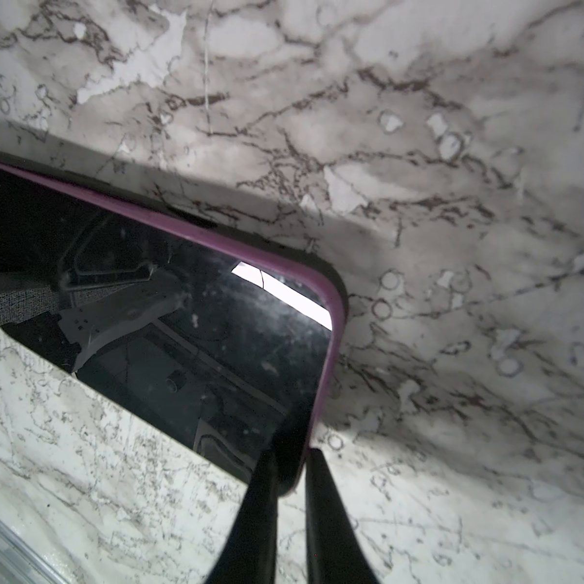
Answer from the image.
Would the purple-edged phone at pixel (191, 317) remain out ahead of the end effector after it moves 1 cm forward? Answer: Yep.
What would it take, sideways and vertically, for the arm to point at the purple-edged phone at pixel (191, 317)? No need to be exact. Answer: Left: 3 cm, up: 3 cm.
